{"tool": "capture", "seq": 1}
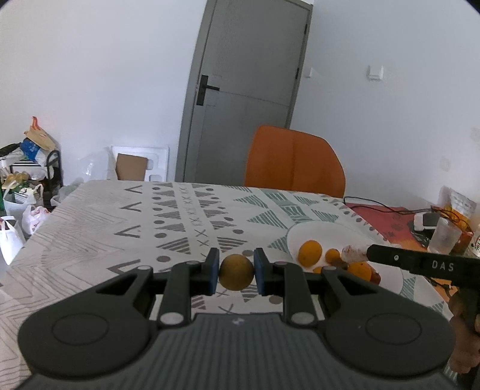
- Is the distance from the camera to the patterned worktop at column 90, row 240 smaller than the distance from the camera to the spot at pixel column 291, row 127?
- yes
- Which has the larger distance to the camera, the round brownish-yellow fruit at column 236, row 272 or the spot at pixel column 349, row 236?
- the spot at pixel column 349, row 236
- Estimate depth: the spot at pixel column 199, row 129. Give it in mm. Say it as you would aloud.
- one thousand six hundred twenty-eight millimetres
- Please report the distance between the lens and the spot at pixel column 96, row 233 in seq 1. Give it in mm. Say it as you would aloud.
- two hundred ninety millimetres
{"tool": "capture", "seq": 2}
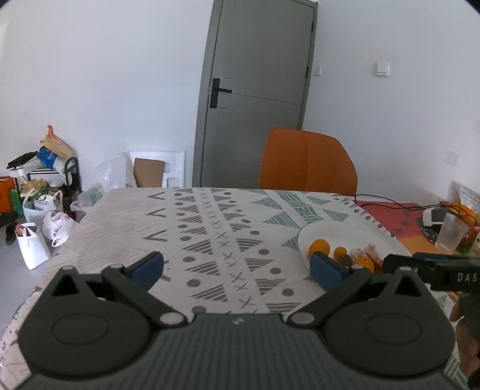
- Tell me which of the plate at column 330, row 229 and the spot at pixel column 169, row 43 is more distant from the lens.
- the spot at pixel column 169, row 43
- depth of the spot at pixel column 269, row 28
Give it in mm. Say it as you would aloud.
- one thousand three hundred ninety millimetres
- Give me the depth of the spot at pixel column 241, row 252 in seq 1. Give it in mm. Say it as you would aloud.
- three hundred thirty-four millimetres
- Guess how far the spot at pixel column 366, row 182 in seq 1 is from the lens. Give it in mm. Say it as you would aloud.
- one thousand sixty-three millimetres
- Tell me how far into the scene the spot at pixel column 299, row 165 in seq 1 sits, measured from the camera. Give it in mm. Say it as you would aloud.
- nine hundred six millimetres
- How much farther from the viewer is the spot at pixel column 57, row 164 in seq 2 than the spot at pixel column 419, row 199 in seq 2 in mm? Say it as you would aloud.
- four hundred fifty-four millimetres
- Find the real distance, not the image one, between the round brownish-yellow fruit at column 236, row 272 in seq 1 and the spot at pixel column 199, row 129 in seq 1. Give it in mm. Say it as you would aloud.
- one thousand six hundred forty-two millimetres
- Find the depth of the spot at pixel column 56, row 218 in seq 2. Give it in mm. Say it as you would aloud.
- one thousand one hundred four millimetres
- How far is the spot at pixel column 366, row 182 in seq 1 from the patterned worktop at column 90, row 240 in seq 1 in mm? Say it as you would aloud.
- one thousand two hundred fourteen millimetres
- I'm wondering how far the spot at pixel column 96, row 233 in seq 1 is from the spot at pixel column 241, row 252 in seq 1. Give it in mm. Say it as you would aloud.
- two hundred twenty-nine millimetres
